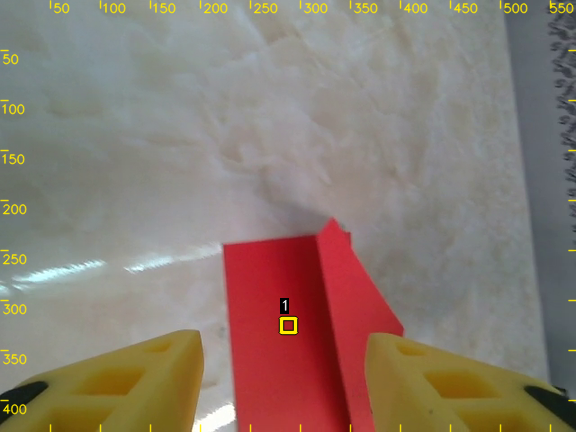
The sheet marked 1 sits 0.109 m from the gripper's fingertips.
